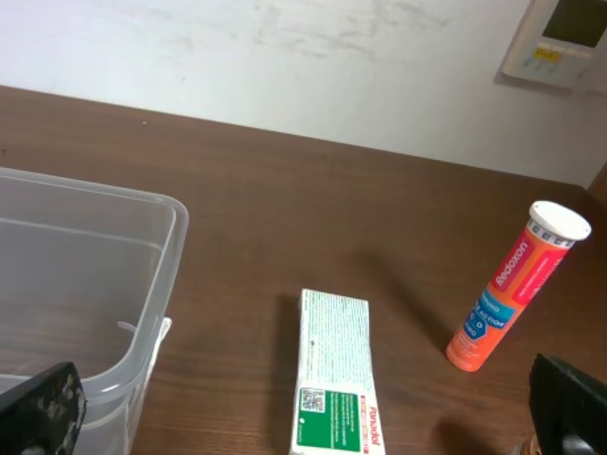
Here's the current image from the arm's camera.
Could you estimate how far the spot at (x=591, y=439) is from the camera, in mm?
From the viewpoint of this photo, the spot at (x=591, y=439) is 73 mm away.
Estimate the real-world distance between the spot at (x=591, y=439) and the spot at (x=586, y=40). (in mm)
A string stretched from the spot at (x=591, y=439) to the spot at (x=586, y=40) would measure 662 mm.
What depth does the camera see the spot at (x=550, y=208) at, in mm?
The range from the camera to the spot at (x=550, y=208) is 264 mm.
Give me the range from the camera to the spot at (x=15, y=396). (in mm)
In this image, the depth of the spot at (x=15, y=396) is roughly 70 mm.
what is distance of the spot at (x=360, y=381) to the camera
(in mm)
The spot at (x=360, y=381) sits 258 mm from the camera.
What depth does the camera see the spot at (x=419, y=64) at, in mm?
The spot at (x=419, y=64) sits 576 mm from the camera.
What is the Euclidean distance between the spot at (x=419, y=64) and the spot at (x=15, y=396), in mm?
The real-world distance between the spot at (x=419, y=64) and the spot at (x=15, y=396) is approximately 598 mm.
